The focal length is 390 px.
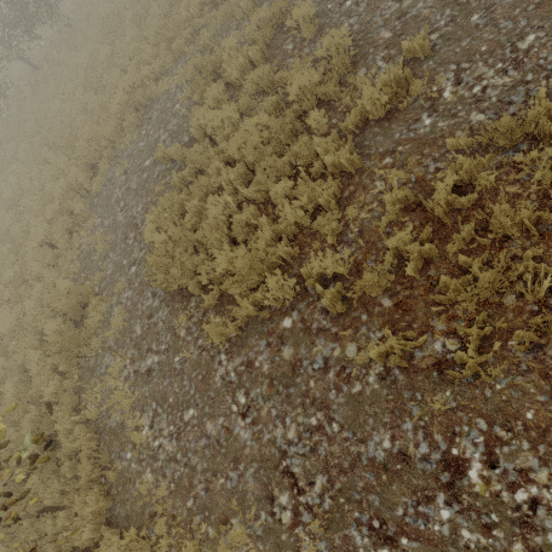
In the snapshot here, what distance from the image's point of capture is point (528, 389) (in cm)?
377

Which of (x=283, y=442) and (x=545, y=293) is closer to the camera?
(x=545, y=293)

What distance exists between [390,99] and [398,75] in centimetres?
33

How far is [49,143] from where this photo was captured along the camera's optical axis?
606 inches

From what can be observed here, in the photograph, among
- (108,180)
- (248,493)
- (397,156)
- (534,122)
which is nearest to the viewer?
(534,122)

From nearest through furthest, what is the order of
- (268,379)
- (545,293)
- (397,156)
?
(545,293)
(268,379)
(397,156)

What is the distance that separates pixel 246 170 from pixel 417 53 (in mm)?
3293

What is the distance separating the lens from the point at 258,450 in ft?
16.6

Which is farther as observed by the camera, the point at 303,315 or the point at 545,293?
the point at 303,315

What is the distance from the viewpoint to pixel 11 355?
32.9ft

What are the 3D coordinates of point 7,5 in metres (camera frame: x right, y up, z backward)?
(-11.80, 11.80, -17.27)

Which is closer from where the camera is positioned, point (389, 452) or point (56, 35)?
point (389, 452)

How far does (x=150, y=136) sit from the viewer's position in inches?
435

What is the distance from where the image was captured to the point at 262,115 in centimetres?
746

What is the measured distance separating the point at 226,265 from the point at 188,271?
1.23m

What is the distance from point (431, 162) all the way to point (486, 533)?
4.36 meters

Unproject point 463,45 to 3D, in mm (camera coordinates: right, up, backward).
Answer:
(2724, 3355, -6046)

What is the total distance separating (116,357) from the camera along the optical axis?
25.2 ft

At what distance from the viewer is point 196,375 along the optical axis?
6.25 meters

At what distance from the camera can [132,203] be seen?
10.0 metres

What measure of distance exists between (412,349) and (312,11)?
272 inches

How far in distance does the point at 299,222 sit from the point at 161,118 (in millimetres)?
7173

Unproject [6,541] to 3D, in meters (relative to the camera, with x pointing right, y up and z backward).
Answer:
(-5.23, -5.16, -6.97)
